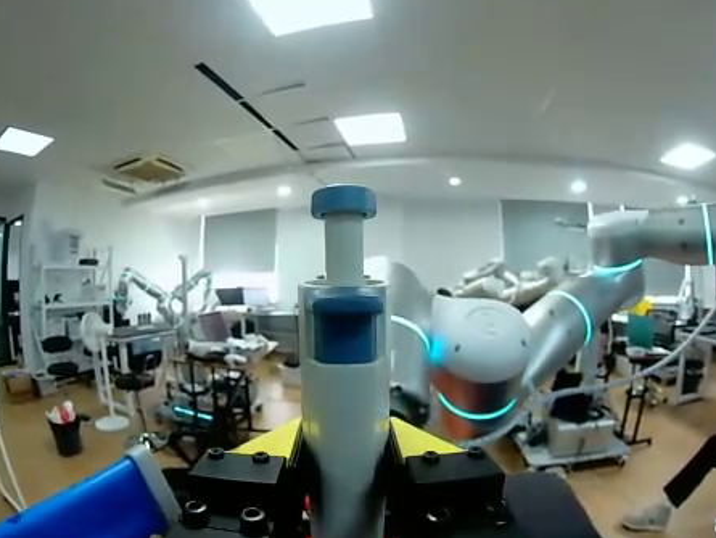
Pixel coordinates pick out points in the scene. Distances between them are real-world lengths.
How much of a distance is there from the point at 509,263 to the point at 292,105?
155.85 inches

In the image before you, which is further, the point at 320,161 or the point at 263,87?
the point at 320,161

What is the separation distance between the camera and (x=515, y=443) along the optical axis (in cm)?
209.9

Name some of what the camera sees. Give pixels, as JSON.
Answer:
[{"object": "pipette", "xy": [346, 438]}]

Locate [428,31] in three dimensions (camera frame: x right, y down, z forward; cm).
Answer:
(43.8, -143.6, 166.5)

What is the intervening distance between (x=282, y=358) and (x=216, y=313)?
2.991 meters

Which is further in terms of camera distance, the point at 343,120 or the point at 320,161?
the point at 320,161

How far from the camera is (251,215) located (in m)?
5.770

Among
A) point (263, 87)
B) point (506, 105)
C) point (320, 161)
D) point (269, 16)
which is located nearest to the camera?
point (269, 16)

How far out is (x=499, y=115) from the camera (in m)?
2.659

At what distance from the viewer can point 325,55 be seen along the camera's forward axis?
1.919 m

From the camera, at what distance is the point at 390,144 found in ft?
11.375

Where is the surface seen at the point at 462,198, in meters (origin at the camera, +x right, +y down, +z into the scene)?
(1.649, -1.116, 5.152)

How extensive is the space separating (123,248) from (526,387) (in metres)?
5.593

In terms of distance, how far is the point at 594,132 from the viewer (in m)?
2.585

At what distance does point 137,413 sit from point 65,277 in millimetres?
2394

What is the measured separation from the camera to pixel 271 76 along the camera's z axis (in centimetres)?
210.5

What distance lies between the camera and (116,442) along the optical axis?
6.111 feet
